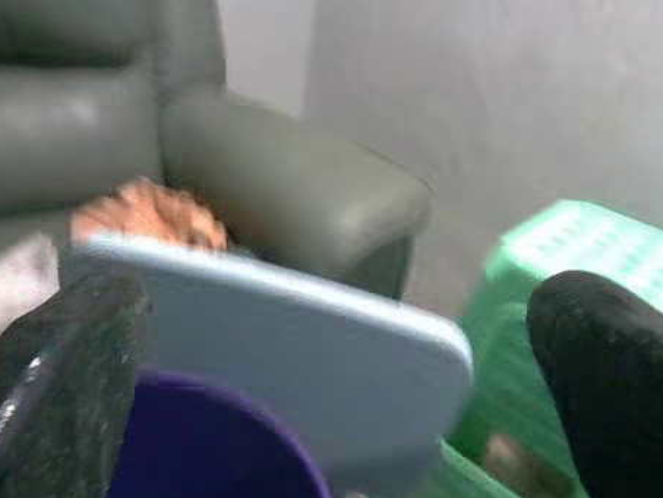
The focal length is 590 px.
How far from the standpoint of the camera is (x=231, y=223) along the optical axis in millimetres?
903

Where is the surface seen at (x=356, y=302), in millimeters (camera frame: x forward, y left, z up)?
(484, -19, -44)

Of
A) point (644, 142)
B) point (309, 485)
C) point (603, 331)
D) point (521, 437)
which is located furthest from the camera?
point (644, 142)

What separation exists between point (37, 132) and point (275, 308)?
2.147ft

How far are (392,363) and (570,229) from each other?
0.41 m

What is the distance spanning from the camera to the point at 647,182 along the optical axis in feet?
2.95

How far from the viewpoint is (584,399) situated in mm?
86

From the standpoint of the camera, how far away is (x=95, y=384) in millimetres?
75

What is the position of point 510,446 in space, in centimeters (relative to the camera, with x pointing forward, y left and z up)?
(79.4, -23.5, -26.1)

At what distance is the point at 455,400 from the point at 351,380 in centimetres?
8.6

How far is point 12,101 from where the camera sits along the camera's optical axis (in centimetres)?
92.2

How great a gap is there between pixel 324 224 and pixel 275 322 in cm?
33.4

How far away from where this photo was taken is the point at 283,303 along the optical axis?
486mm

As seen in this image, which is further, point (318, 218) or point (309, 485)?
point (318, 218)

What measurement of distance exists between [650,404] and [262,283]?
0.43 meters

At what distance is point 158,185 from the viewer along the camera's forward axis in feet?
3.47

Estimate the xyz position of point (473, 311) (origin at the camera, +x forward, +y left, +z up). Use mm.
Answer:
(763, -178, -79)

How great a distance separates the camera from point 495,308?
736mm

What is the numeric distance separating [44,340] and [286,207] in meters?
0.78

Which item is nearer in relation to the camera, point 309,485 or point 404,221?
point 309,485

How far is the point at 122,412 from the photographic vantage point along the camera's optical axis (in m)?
0.09

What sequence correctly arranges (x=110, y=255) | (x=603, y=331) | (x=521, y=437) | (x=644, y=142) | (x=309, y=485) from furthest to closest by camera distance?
(x=644, y=142)
(x=521, y=437)
(x=110, y=255)
(x=309, y=485)
(x=603, y=331)
